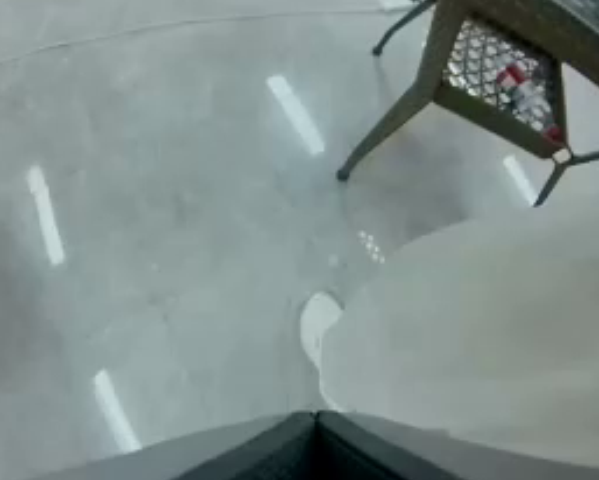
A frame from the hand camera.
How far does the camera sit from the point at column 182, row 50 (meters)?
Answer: 1.013
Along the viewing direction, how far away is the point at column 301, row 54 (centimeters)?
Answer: 108.4
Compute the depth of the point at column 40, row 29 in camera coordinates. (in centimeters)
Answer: 95.8
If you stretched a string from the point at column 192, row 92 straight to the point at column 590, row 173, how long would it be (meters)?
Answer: 1.576
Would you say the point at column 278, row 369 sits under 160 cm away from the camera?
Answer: yes
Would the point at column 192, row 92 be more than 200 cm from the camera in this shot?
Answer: no
